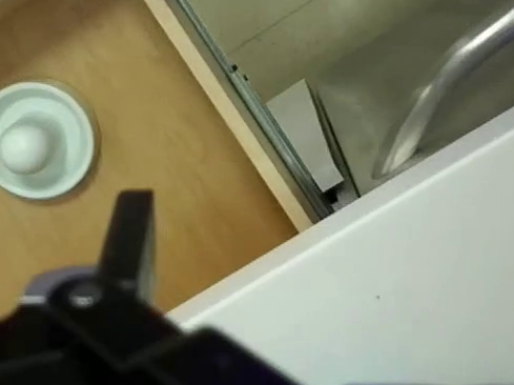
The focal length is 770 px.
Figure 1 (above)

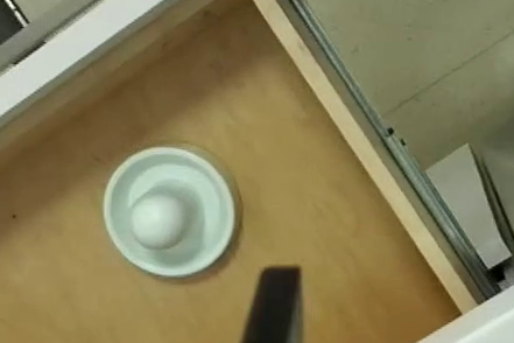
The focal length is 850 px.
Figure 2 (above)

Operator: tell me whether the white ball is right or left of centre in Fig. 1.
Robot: left
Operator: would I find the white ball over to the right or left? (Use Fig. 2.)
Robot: left
